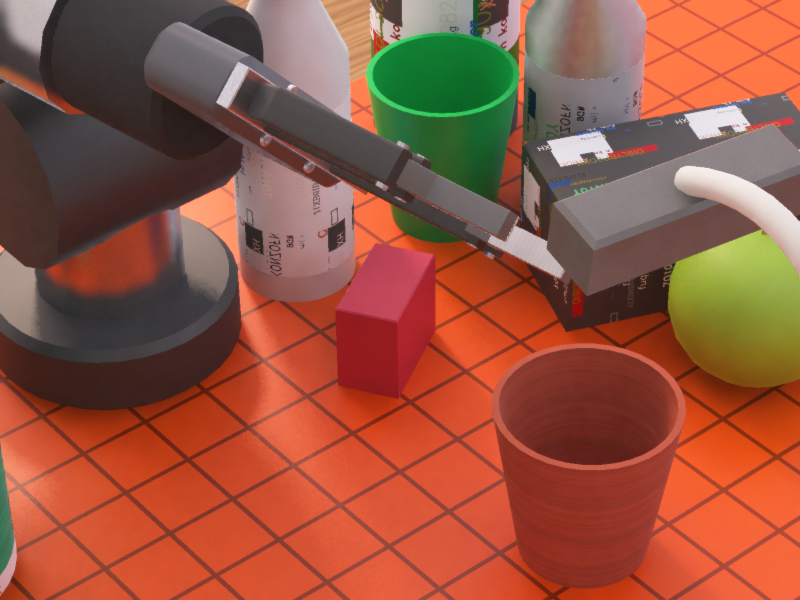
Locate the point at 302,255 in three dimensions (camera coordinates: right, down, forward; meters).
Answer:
(-0.046, -0.021, 1.149)

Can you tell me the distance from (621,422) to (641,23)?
22.6cm

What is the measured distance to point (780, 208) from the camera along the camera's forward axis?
30.51 inches

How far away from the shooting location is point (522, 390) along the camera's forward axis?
3.323ft

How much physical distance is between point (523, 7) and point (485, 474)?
0.39 m

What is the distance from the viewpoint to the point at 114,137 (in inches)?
40.76

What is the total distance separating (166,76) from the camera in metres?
0.86

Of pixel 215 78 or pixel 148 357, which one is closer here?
pixel 215 78

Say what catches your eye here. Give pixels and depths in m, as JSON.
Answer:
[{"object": "cup", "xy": [446, 87], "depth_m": 1.211}]

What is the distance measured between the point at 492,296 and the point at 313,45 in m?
0.16

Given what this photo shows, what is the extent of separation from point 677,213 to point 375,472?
0.985 ft

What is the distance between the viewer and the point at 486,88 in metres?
1.20

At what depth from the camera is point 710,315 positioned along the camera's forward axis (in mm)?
1073

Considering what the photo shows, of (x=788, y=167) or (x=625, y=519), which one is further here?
(x=625, y=519)

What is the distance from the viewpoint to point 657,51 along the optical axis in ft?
4.38

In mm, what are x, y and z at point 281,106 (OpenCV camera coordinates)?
(-40, -66, 832)

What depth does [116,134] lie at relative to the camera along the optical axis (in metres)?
1.04

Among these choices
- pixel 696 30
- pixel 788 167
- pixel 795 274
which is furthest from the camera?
pixel 696 30
